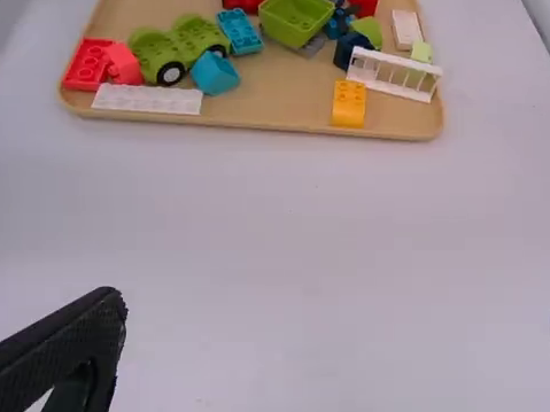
Relative to my fingertips, how far to the side is the block seen at (350, 94)?
0.8 cm to the right
Along the gripper's axis, how far is the block seen at (350, 94) ahead of the jaws?
36.4 cm
